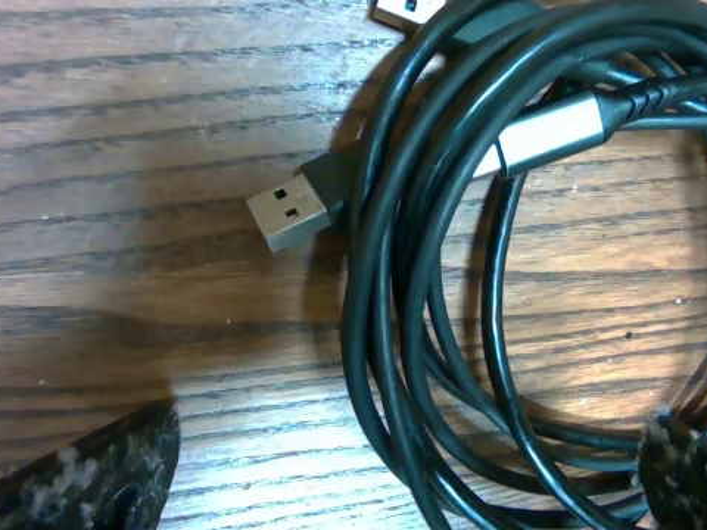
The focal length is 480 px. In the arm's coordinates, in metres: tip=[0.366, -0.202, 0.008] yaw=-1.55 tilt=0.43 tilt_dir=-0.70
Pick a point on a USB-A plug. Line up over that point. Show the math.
USB-A plug: pixel (293, 206)
Where the gripper would land: (407, 430)
Gap right in the picture ≈ -0.022 m
Gap up in the picture ≈ 0.045 m
Picture right, in the arm's axes = (cos(yaw), sin(yaw)) = (cos(-1.55), sin(-1.55)) = (0.021, -1.000)
Picture up, in the arm's axes = (-sin(yaw), cos(yaw)) = (1.000, 0.021)
Move = gap right × picture right + gap up × picture up = -0.022 × (0.021, -1.000) + 0.045 × (1.000, 0.021) = (0.045, 0.023) m
New position = tip + move = (0.366, -0.202) + (0.045, 0.023) = (0.411, -0.179) m
Distance to move = √(0.045² + 0.023²) = 0.051 m
Lined up already (within 0.02 m)? 0.051 ≥ 0.02, so no
